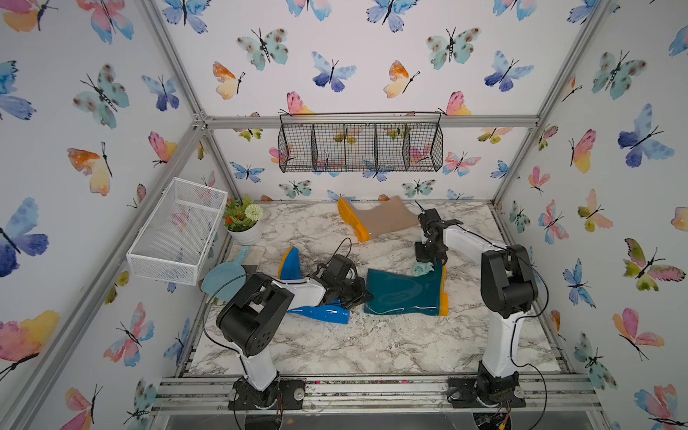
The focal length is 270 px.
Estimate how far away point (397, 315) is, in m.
0.896
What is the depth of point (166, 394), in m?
0.763
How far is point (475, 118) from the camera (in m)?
0.930
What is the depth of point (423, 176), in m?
1.176
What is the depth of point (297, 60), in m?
0.827
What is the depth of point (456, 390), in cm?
75.3
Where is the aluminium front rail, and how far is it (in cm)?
(184, 395), 76.3 cm
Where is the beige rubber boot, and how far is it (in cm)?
(367, 225), 107.1 cm
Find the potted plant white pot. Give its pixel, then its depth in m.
(250, 235), 1.020 m
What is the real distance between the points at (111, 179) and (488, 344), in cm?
97.6
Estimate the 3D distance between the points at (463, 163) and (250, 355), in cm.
103.5
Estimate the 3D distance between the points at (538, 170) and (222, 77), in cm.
113.5
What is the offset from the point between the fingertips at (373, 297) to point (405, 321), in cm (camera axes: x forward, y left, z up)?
-1.8, -10.4, -7.3
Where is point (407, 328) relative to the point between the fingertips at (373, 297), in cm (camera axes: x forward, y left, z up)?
-3.2, -10.7, -9.2
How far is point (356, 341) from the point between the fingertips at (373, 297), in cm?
14.9
